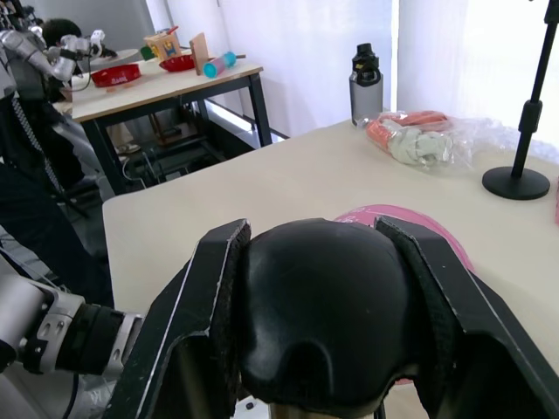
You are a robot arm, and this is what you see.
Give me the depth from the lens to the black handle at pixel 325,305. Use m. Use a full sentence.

From where the picture was taken, the black handle at pixel 325,305 is about 0.063 m away.

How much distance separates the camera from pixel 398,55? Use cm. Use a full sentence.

The depth of pixel 398,55 is 100.6 cm.

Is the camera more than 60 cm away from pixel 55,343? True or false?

false

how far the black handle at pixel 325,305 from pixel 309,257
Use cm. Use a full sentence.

The Euclidean distance from the black handle at pixel 325,305 to pixel 309,257 measures 1.1 cm.

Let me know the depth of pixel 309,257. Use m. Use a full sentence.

From where the picture was taken, pixel 309,257 is about 0.070 m away.

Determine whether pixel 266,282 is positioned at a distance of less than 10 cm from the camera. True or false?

true

